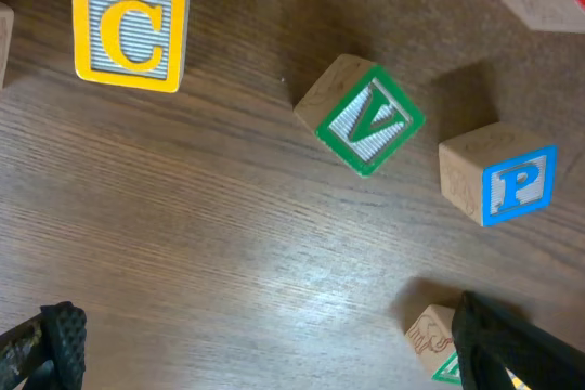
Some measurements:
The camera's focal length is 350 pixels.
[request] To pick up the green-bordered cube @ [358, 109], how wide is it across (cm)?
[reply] 3.9
